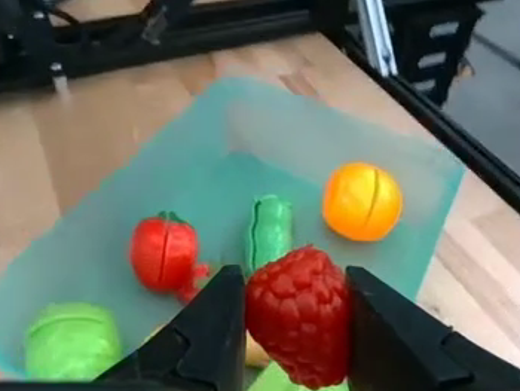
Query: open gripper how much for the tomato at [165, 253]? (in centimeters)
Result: Around 3.9 centimeters across.
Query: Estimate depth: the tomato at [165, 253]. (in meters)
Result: About 0.286 meters.
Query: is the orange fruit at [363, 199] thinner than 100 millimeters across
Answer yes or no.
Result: yes
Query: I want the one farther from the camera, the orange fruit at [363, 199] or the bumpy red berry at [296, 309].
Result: Probably the orange fruit.
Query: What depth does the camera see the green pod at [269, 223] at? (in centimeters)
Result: Roughly 31.8 centimeters from the viewpoint.
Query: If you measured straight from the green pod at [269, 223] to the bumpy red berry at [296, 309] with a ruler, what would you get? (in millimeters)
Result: Looks like 227 millimeters.
